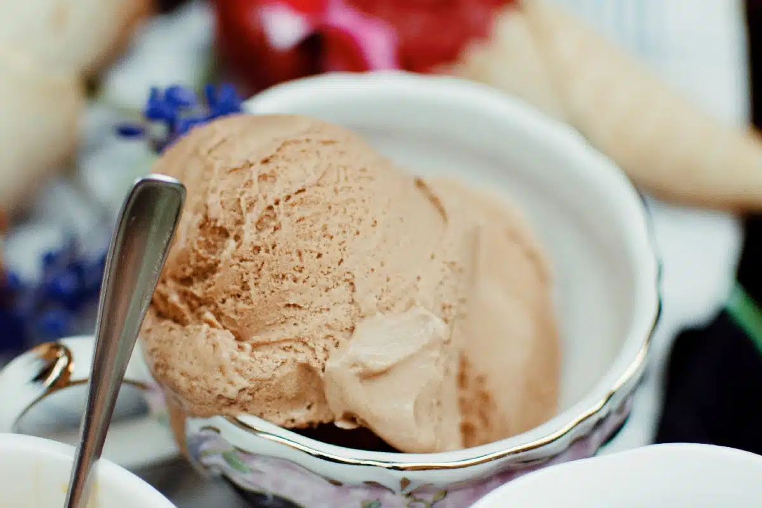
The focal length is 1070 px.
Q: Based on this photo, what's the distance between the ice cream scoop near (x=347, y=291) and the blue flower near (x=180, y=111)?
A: 6.1 centimetres
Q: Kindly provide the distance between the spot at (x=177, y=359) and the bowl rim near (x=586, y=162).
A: 8.9 centimetres
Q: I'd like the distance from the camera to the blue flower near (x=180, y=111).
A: 21.4 centimetres
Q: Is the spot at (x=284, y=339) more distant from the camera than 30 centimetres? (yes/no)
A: no
